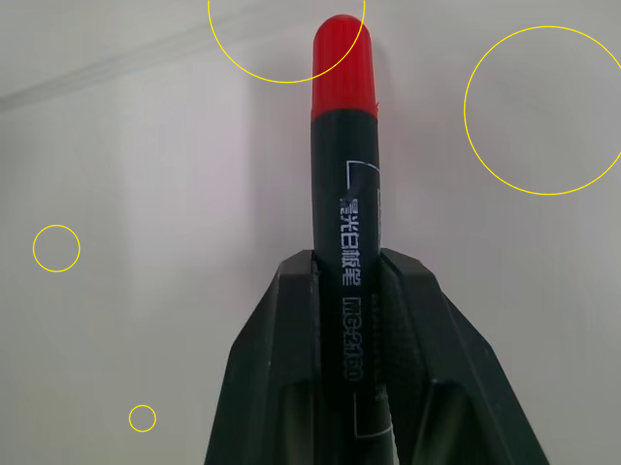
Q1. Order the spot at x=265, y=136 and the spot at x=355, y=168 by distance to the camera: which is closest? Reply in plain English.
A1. Between the spot at x=265, y=136 and the spot at x=355, y=168, the one closer to the camera is the spot at x=355, y=168.

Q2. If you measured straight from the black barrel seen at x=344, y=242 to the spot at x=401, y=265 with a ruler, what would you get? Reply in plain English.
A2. The Euclidean distance from the black barrel seen at x=344, y=242 to the spot at x=401, y=265 measures 0.014 m.

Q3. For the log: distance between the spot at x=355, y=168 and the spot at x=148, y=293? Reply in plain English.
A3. Between the spot at x=355, y=168 and the spot at x=148, y=293, the distance is 0.071 m.

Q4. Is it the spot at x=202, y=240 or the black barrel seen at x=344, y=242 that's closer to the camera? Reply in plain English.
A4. In this photo, of the spot at x=202, y=240 and the black barrel seen at x=344, y=242, the one closer to the camera is the black barrel seen at x=344, y=242.

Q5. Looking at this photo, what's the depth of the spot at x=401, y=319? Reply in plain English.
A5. The scene depth at the spot at x=401, y=319 is 0.068 m.

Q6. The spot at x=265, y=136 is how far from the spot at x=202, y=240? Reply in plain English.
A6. As the crow flies, the spot at x=202, y=240 to the spot at x=265, y=136 is 0.038 m.

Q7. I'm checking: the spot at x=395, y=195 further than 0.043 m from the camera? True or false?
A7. true

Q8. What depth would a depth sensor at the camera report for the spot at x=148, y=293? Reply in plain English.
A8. The range from the camera to the spot at x=148, y=293 is 0.113 m.

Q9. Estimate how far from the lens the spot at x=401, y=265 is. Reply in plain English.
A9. The camera is separated from the spot at x=401, y=265 by 0.078 m.

